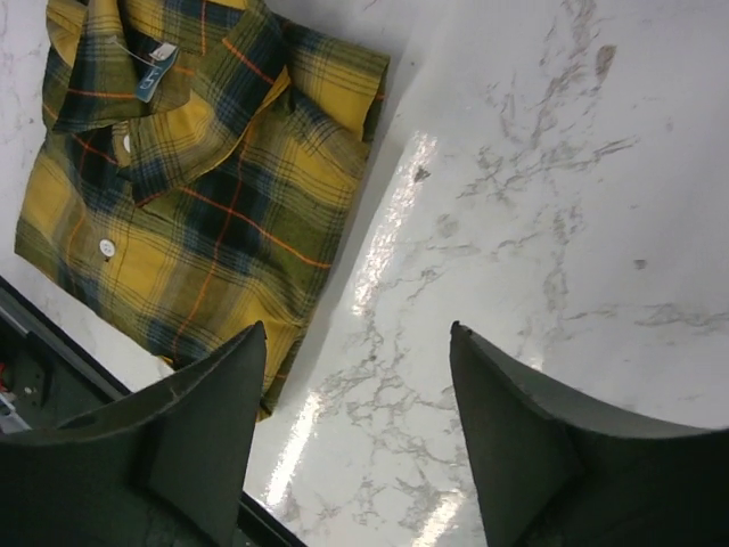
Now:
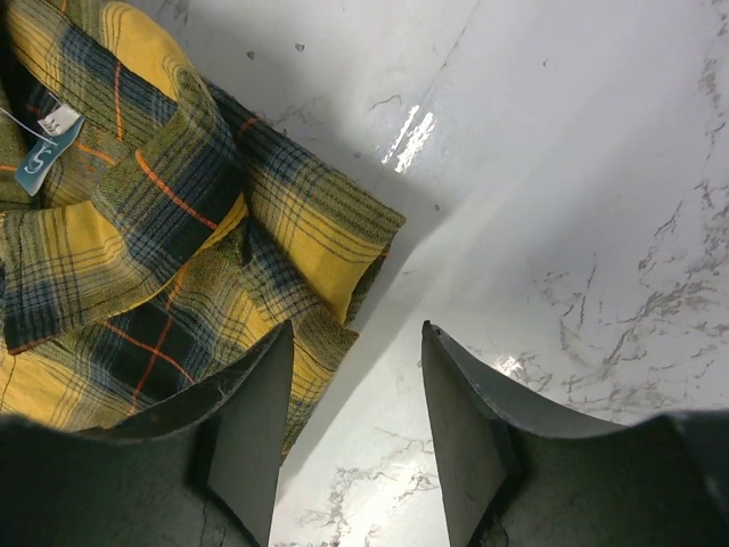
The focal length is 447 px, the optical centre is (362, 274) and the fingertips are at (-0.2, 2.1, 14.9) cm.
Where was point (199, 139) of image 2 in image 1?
[261, 22]
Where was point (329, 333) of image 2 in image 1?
[349, 144]
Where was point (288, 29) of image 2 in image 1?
out of view
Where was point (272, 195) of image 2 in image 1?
[306, 64]
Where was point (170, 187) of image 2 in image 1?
[245, 55]
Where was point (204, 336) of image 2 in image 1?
[266, 180]
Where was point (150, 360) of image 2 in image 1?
[227, 218]
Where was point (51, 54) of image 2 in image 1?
[156, 11]
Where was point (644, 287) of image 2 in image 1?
[546, 77]
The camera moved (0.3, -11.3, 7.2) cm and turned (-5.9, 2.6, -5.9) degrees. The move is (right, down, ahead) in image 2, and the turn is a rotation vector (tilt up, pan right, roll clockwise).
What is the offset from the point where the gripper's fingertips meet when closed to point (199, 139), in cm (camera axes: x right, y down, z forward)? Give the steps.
Same point in image 1: (261, 22)
Lens distortion: small
Without the rotation = (261, 22) rotated by (5.9, -2.6, 5.9) degrees = (263, -57)
Disparity in y = -57 - 139 = -196 px
Pixels from centre = -57 - 274 = -331 px
Depth = (focal length · move down - pixels from centre · move ahead) / disparity = (447 · (-11.3) - (-331) · 7.2) / (-196) = (-5051.1 - (-2383.2)) / (-196) = -2667.9 / (-196) = 13.6 cm
Right of the camera = (x - centre x) · depth / focal length = (199 - 362) · 13.6 / 447 = -5.0 cm
Down from the camera = (y - centre y) · depth / focal length = (139 - 274) · 13.6 / 447 = -4.1 cm
From the fingertips = (right, down, depth) - fingertips = (-5.0, -4.1, 13.6) - (-0.2, 2.1, 14.9) = (-4.8, -6.2, -1.3) cm
Is that point where the fingertips would close? no
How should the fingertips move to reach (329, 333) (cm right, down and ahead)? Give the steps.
Same point in image 1: (349, 144)
Lens distortion: small
Without the rotation = (349, 144) rotated by (5.9, -2.6, 5.9) degrees = (344, 90)
Disparity in y = 90 - 333 = -243 px
Pixels from centre = 90 - 274 = -184 px
Depth = (focal length · move down - pixels from centre · move ahead) / disparity = (447 · (-11.3) - (-184) · 7.2) / (-243) = (-5051.1 - (-1324.8)) / (-243) = -3726.3 / (-243) = 15.3 cm
Right of the camera = (x - centre x) · depth / focal length = (329 - 362) · 15.3 / 447 = -1.1 cm
Down from the camera = (y - centre y) · depth / focal length = (333 - 274) · 15.3 / 447 = 2.0 cm
From the fingertips = (right, down, depth) - fingertips = (-1.1, 2.0, 15.3) - (-0.2, 2.1, 14.9) = (-0.9, -0.1, 0.4) cm
Is that point where the fingertips would close? yes
